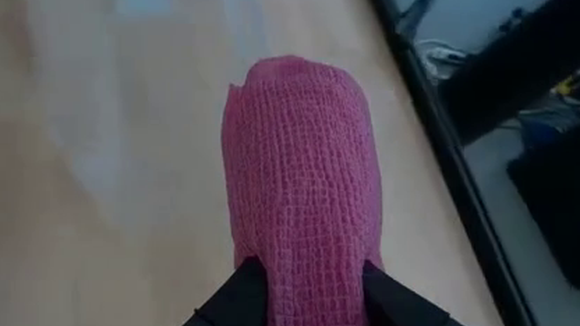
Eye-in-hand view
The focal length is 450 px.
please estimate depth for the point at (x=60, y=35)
The distance from the camera to the point at (x=60, y=35) is 302 millimeters.
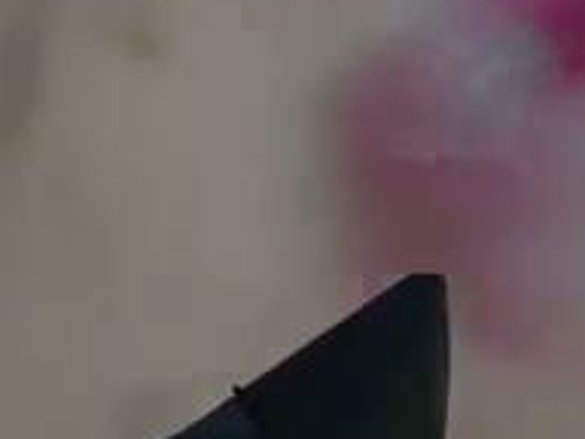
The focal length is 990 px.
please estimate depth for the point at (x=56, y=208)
The distance from the camera to the point at (x=56, y=208) is 365 millimeters.
